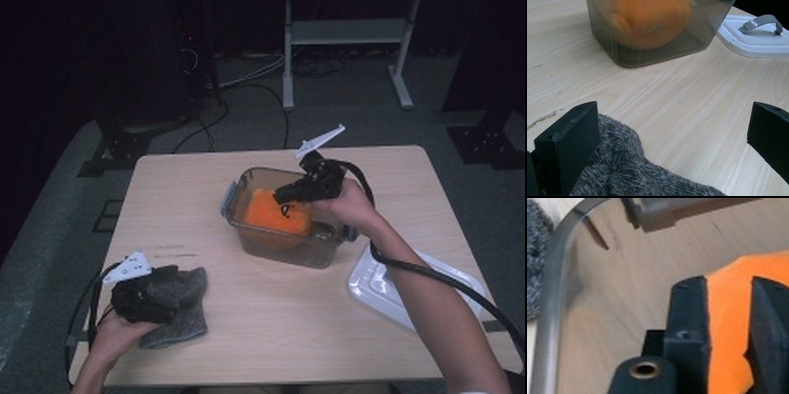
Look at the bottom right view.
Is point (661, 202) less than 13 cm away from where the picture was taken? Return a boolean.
false
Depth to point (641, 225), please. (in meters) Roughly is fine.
about 0.19 m
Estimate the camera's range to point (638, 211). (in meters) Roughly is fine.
about 0.19 m
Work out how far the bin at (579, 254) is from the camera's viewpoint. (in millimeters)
about 175 mm
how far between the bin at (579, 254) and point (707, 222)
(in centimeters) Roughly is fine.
about 7 cm
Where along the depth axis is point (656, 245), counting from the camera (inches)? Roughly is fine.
about 8 in
